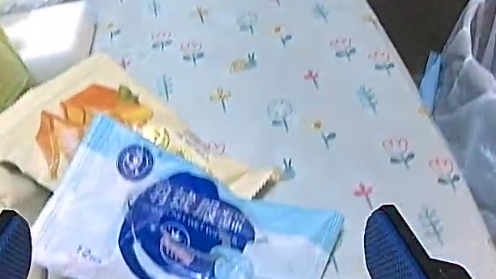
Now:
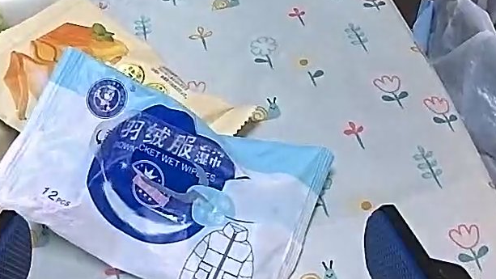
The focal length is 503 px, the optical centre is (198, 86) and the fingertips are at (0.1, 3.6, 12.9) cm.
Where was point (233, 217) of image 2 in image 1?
[253, 276]
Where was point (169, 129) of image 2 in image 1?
[194, 195]
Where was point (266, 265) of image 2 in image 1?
out of view
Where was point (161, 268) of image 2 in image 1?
out of view
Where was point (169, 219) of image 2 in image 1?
[193, 277]
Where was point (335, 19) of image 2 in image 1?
[347, 81]
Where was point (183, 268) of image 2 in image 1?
out of view
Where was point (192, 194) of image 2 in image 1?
[215, 254]
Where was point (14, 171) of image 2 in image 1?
[49, 230]
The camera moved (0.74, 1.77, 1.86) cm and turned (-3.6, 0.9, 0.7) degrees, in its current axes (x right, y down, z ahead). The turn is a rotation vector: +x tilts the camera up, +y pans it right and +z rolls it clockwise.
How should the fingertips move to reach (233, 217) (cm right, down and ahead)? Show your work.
In image 1: (253, 276)
Lens distortion: too large to triangulate
Depth by eye ≈ 20.0 cm
Right of the camera ≈ 1.4 cm
Down from the camera ≈ 5.4 cm
Offset = (right, down, depth) - fingertips = (1.4, 5.4, 20.0) - (0.1, 3.6, 12.9) = (1.3, 1.8, 7.1) cm
Between the fingers? no
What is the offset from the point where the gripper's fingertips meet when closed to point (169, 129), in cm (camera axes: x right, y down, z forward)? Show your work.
In image 1: (194, 195)
Lens distortion: small
With the camera's turn undone = (194, 195) rotated by (3.6, -0.9, -0.7) degrees = (187, 162)
Parallax in y = 162 - 129 = 33 px
Pixels from centre = 162 - 86 = 76 px
Depth = (focal length × move down - pixels from centre × move ahead) / parallax = (503 × 1.77 - 76 × 1.86) / 33 = (890.31 - 141.36) / 33 = 748.95 / 33 = 22.7 cm
Right of the camera = (x - centre x) × depth / focal length = (169 - 198) × 22.7 / 503 = -1.3 cm
Down from the camera = (y - centre y) × depth / focal length = (129 - 86) × 22.7 / 503 = 1.9 cm
Offset = (right, down, depth) - fingertips = (-1.3, 1.9, 22.7) - (0.1, 3.6, 12.9) = (-1.4, -1.7, 9.8) cm
Between the fingers? no
